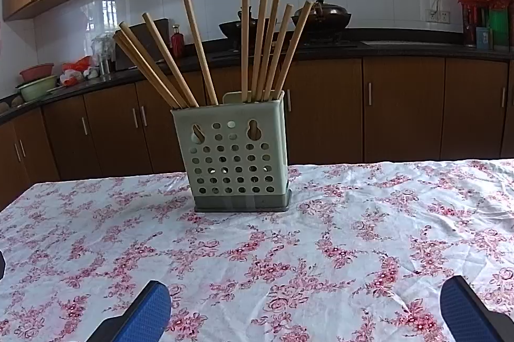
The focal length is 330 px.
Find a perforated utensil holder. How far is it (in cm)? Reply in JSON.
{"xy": [234, 166], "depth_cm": 38.9}
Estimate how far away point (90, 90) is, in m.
1.444
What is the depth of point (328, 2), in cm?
177.1
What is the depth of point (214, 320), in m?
0.254
